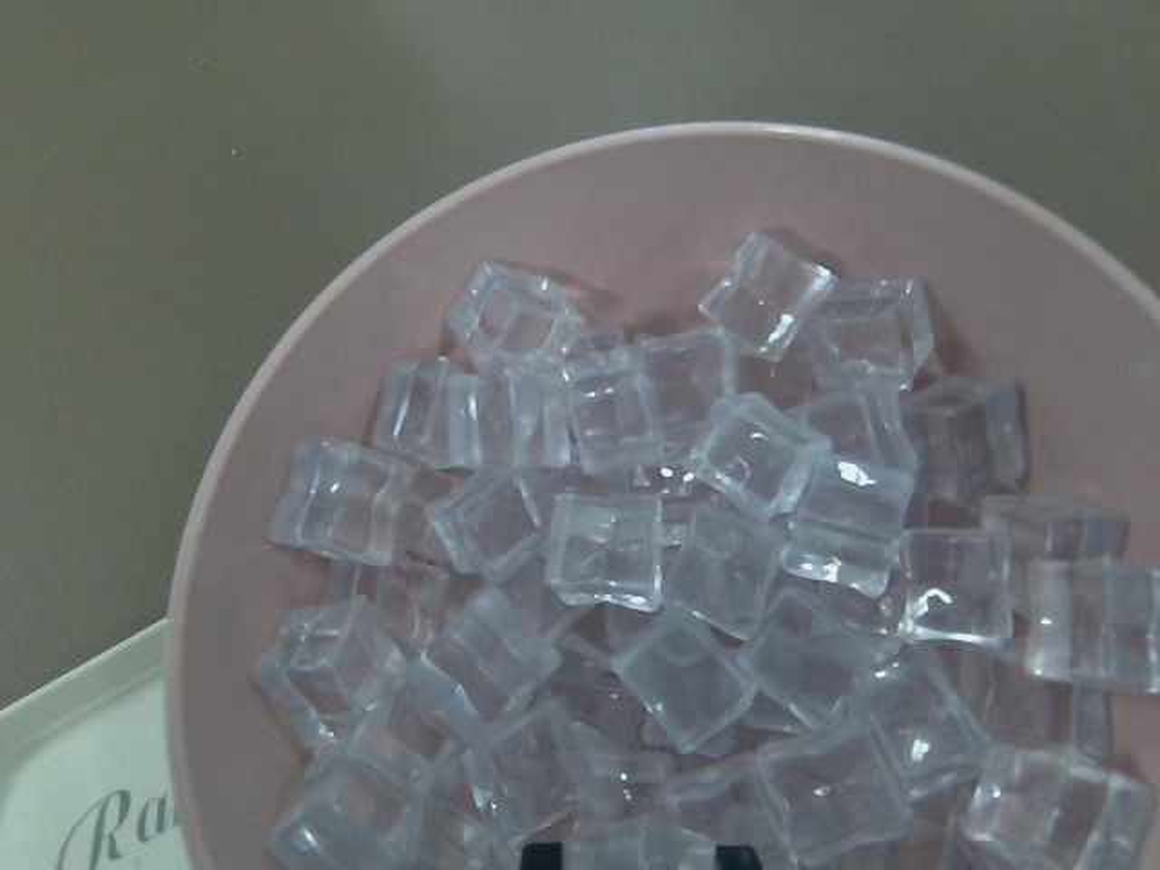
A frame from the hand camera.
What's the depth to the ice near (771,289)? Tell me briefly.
Somewhere near 20.3 cm.
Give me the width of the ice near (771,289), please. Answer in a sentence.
That'd be about 2.2 cm.
